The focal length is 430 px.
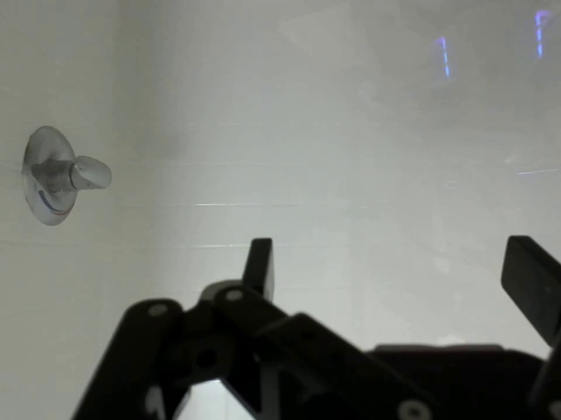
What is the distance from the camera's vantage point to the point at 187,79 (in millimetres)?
1147

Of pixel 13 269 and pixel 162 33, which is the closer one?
pixel 13 269

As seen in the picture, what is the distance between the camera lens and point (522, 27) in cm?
106.2

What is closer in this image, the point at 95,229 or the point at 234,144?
the point at 95,229

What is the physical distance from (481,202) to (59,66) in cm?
97.8

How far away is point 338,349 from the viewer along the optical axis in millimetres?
87

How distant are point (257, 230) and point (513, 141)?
69.7 cm

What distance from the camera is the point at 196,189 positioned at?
1144 millimetres

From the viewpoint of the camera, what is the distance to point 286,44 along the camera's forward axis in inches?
44.12

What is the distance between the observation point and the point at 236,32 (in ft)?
3.720

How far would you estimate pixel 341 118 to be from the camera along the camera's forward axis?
3.622 feet

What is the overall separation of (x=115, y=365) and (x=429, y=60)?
3.796 ft

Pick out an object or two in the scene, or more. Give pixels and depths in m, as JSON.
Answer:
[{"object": "shower valve", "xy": [52, 174], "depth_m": 0.770}]

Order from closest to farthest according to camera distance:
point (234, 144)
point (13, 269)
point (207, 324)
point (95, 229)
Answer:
1. point (207, 324)
2. point (13, 269)
3. point (95, 229)
4. point (234, 144)

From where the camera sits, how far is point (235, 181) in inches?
44.59

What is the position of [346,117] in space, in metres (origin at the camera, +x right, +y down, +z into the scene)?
(0.172, -0.240, 1.103)

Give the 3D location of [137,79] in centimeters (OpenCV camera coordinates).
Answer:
(-36.6, -33.5, 112.9)

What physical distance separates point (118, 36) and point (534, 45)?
103.8 centimetres
